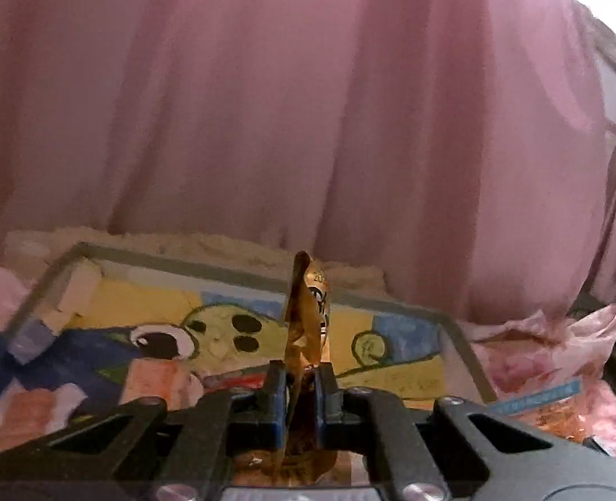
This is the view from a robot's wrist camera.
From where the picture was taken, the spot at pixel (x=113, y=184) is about 44.6 cm away.
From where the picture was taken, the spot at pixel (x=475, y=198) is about 39.9 cm away.
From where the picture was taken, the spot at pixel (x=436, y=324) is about 39.8 cm away.
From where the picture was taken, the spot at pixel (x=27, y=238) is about 42.7 cm away.
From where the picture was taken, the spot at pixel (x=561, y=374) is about 38.9 cm away.
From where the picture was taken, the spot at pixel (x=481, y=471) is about 6.5 cm away.
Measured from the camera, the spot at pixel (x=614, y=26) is 55.1 cm away.
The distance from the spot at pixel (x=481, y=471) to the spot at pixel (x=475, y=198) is 37.2 cm.
